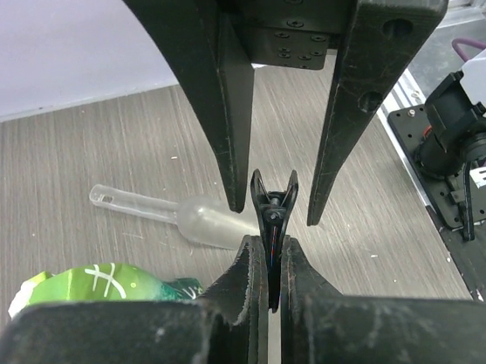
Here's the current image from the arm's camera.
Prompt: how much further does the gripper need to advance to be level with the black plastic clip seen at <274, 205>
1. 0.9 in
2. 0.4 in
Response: 1.

